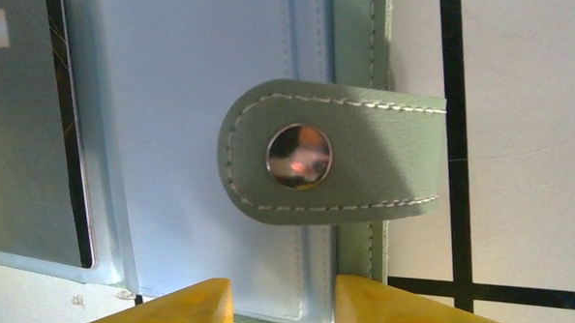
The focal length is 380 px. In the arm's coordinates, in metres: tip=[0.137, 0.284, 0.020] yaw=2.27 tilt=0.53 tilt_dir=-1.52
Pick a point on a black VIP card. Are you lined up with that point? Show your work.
Black VIP card: at (23, 167)
Where the gripper would land: (282, 298)
Error right in the picture ~ -0.087 m
Error up in the picture ~ 0.029 m
Picture right, in the arm's axes = (cos(yaw), sin(yaw)) = (cos(2.27), sin(2.27)) = (-0.644, 0.765)
Picture up, in the arm's axes = (-sin(yaw), cos(yaw)) = (-0.765, -0.644)
Move = error right * picture right + error up * picture up = -0.087 * (-0.644, 0.765) + 0.029 * (-0.765, -0.644) = (0.034, -0.085) m
Goal = tip + move = (0.137, 0.284) + (0.034, -0.085) = (0.171, 0.199) m
Length of the move = sqrt(0.034**2 + (-0.085)**2) = 0.092 m
Lined up (within 0.02 m)? 0.092 >= 0.02, so no
